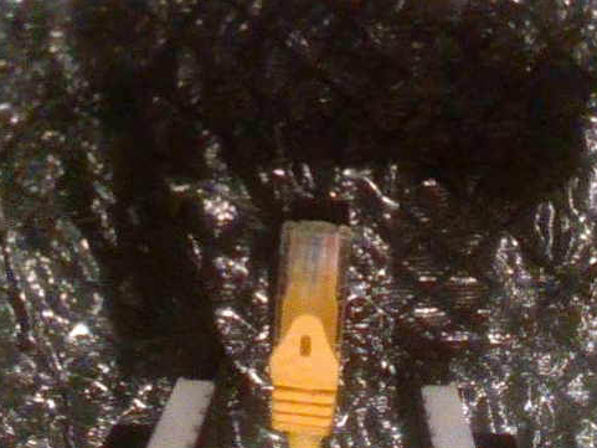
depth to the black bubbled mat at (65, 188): 12 cm
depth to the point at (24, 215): 12 cm
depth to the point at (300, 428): 13 cm
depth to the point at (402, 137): 12 cm
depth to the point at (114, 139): 11 cm
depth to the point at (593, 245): 13 cm
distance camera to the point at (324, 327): 12 cm
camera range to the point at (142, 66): 11 cm
